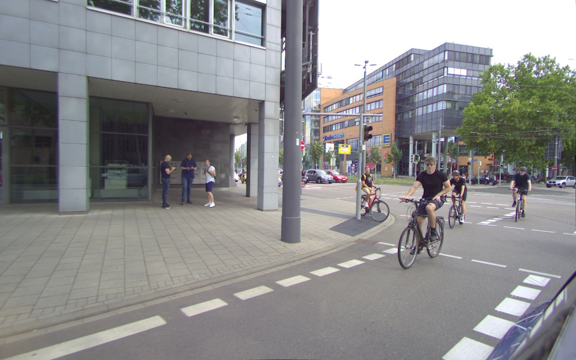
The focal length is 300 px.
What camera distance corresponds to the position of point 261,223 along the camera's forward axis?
818 cm

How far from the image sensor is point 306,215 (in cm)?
1001

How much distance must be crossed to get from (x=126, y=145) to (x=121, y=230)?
12138 mm

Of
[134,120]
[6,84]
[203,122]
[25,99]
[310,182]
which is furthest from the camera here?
[310,182]

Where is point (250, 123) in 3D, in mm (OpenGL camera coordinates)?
(-1840, 2754, -16086)

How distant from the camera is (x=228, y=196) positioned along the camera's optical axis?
14.9m

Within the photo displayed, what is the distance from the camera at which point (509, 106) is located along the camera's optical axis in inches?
1772

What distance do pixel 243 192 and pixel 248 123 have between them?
4.00 metres

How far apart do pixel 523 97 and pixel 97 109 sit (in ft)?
190

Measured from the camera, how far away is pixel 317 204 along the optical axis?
13.6 metres

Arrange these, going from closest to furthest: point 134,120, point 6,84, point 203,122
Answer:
point 6,84 → point 134,120 → point 203,122

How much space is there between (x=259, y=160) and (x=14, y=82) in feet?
26.0

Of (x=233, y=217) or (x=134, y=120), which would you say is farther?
(x=134, y=120)

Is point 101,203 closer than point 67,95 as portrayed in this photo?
No

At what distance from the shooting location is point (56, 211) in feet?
26.9

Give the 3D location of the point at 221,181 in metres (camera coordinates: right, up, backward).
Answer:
(-4.10, -0.33, -19.63)

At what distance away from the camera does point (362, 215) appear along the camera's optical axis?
10857mm

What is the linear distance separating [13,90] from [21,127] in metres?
1.29

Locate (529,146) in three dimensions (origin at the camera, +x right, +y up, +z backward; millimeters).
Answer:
(40940, 4807, -49721)

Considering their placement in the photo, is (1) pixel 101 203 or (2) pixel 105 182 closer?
(1) pixel 101 203

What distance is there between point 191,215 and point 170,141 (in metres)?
10.7

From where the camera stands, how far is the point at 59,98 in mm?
7845

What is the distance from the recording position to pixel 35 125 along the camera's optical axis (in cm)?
969
